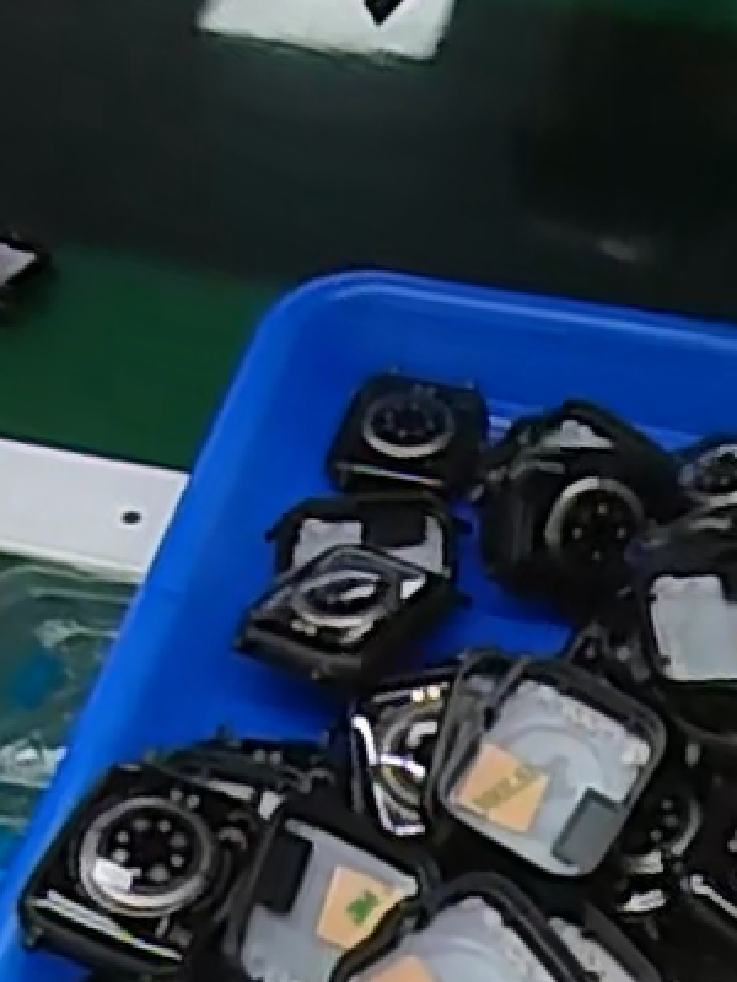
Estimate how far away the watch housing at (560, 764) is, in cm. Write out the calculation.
Edge pixels: (443, 713), (655, 773)
Real span ≈ 4.4 cm
Span in the image = √((655 − 443)² + (773 − 713)²) = 220 px
Focal length ≈ 1640 px
Depth = focal length × real span ÷ span in the image = 1640 × 4.4 ÷ 220 = 32.8 cm
